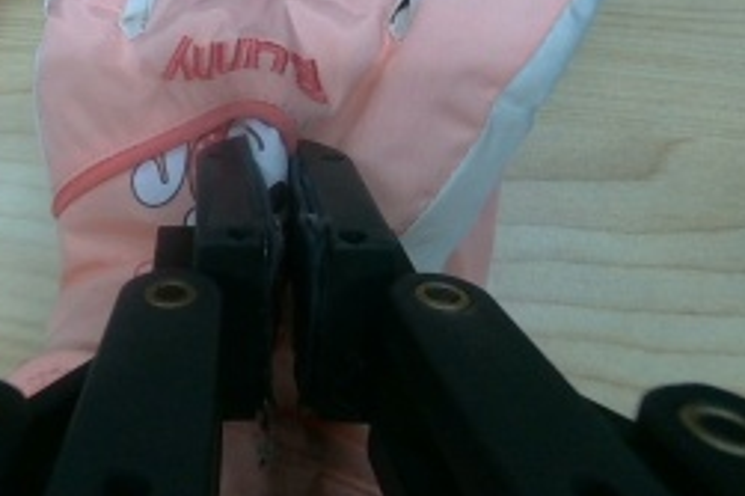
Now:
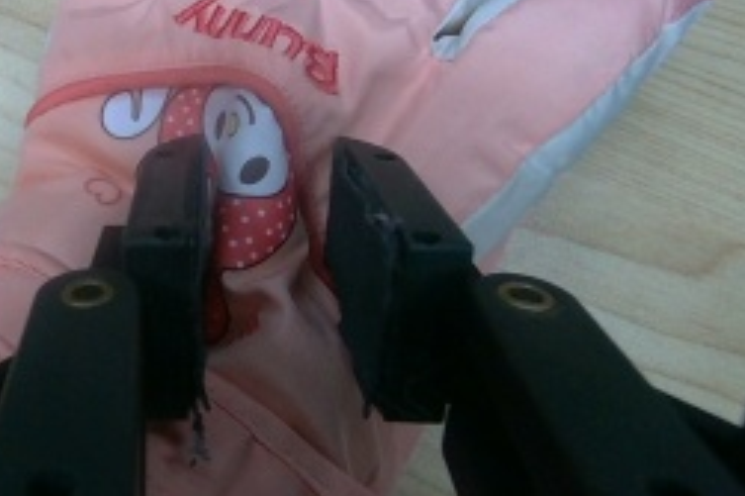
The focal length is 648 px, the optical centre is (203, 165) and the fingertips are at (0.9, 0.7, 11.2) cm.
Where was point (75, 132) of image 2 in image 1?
[112, 213]
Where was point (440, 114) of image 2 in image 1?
[407, 86]
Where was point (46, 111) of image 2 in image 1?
[72, 201]
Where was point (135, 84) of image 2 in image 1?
[155, 149]
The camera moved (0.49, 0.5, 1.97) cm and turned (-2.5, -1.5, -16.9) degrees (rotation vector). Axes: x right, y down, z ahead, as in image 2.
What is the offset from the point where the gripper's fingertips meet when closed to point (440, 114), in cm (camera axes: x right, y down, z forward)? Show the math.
Match in image 1: (407, 86)
Lens distortion: small
Corrected for the turn = (407, 86) rotated by (2.5, 1.5, 16.9) degrees = (445, 123)
Parallax in y = 123 - 114 = 9 px, too small to triangulate
Estimated depth ≈ 11.3 cm
Right of the camera = (x - centre x) · depth / focal length = (440 - 203) · 11.3 / 648 = 4.1 cm
Down from the camera = (y - centre y) · depth / focal length = (114 - 165) · 11.3 / 648 = -0.9 cm
Offset = (right, down, depth) - fingertips = (4.1, -0.9, 11.3) - (0.9, 0.7, 11.2) = (3.2, -1.6, 0.1) cm
Would closing now pinch that exact spot? maybe
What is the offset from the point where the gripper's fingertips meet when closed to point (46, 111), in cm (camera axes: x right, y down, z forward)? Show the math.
Match in image 1: (72, 201)
Lens distortion: small
Corrected for the turn = (72, 201) rotated by (2.5, 1.5, 16.9) degrees = (89, 136)
Parallax in x = 89 - 46 = 43 px
Pixels from centre = 89 - 203 = -114 px
Depth = (focal length · move right - pixels from centre · move ahead) / parallax = (648 · 0.49 - (-114) · 1.97) / 43 = (317.52 - (-224.58)) / 43 = 542.1 / 43 = 12.6 cm
Right of the camera = (x - centre x) · depth / focal length = (46 - 203) · 12.6 / 648 = -3.1 cm
Down from the camera = (y - centre y) · depth / focal length = (111 - 165) · 12.6 / 648 = -1.1 cm
Offset = (right, down, depth) - fingertips = (-3.1, -1.1, 12.6) - (0.9, 0.7, 11.2) = (-4.0, -1.8, 1.4) cm
Would closing now pinch that exact spot? no
